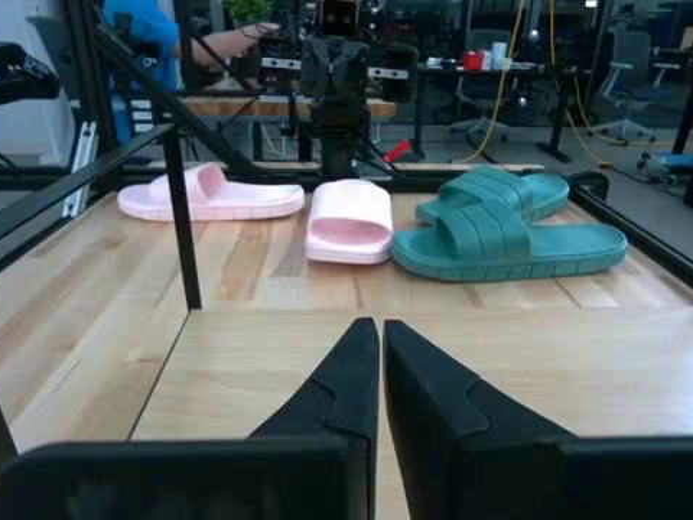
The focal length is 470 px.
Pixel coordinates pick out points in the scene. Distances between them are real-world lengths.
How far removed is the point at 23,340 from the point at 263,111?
4.679 ft

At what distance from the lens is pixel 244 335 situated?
321 millimetres

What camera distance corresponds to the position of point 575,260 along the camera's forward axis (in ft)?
1.62

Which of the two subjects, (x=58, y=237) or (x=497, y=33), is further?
(x=497, y=33)

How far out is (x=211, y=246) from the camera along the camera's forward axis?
55.4cm

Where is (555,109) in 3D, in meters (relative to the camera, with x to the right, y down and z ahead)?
(2.004, -1.450, 4.513)

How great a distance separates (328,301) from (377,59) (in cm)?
28.6

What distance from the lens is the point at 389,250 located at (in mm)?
520

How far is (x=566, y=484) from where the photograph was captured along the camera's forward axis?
0.119 ft

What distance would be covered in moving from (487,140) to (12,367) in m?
4.52

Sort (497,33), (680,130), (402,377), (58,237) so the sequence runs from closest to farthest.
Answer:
(402,377) < (58,237) < (680,130) < (497,33)

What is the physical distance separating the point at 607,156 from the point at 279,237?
4385 millimetres

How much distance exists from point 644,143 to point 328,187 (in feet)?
15.88

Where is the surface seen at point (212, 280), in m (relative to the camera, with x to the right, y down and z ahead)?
(-0.136, 0.021, 0.481)

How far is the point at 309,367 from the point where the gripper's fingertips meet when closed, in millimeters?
194

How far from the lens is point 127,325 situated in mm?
405

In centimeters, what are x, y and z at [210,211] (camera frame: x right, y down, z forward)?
(-18.0, -6.4, 62.2)

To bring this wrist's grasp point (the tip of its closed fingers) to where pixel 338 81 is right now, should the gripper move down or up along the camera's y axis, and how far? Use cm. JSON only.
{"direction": "up", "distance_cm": 21.7}

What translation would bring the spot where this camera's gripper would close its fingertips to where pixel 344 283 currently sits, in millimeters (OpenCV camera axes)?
(-12, 6, 371)

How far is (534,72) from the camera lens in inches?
162.16

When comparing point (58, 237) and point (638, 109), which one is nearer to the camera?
point (58, 237)

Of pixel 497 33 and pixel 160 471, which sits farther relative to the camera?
pixel 497 33

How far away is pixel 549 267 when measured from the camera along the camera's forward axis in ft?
1.62

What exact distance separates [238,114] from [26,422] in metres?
1.52

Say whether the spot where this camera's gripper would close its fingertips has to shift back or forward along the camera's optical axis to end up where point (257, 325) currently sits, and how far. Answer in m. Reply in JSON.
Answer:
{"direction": "forward", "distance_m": 0.223}

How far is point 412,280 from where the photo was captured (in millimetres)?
489

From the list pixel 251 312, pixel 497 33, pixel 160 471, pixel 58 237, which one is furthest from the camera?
pixel 497 33
